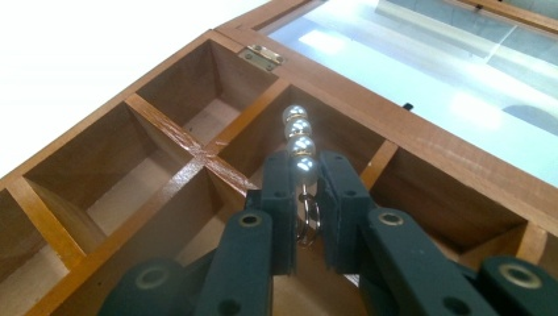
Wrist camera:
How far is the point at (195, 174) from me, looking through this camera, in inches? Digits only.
5.0
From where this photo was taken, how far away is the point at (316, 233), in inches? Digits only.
3.5
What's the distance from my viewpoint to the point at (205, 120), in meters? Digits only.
0.202
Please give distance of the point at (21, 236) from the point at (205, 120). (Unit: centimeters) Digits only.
11.8
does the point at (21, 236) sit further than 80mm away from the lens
Yes.
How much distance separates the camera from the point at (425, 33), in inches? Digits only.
9.4
